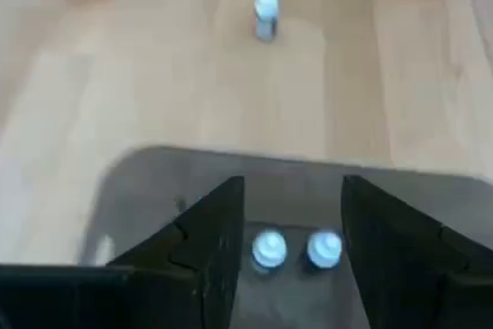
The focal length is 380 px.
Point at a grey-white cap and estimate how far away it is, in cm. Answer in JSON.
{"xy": [325, 242], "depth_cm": 21.4}
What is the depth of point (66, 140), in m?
0.274
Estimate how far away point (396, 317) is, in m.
0.069
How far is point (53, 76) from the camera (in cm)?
30.1
